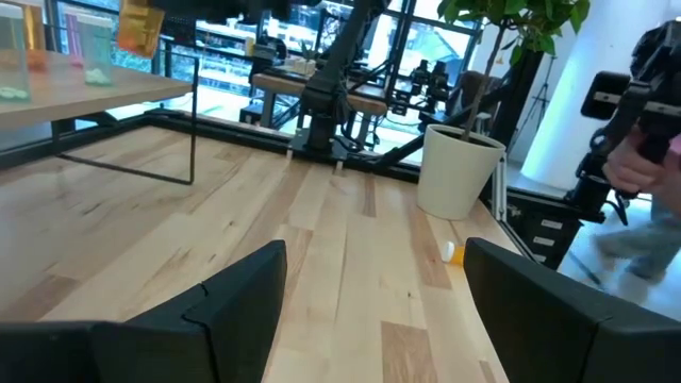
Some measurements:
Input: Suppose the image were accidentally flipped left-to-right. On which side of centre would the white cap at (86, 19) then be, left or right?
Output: Right.
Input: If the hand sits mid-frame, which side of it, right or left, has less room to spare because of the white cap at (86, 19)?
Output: Left.
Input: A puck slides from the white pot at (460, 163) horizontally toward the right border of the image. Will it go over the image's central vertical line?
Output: No.
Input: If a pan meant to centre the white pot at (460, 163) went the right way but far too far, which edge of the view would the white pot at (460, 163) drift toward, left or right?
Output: Left.
